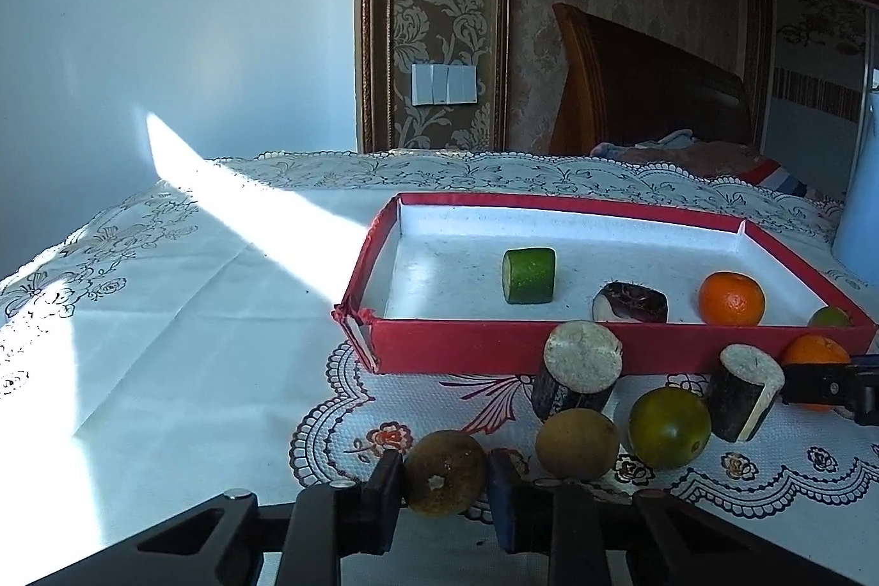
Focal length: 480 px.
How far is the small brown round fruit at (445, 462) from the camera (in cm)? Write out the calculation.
Physical size ≈ 2.7 cm
Edge pixels: (445, 430), (445, 515)
Size in the image = 515 - 430 = 85 px
Distance from the camera = focal length · physical size / size in the image = 480 · 2.7 / 85 = 15.2 cm
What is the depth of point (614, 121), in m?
1.194
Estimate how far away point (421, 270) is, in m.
0.316
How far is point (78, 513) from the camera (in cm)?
13.8
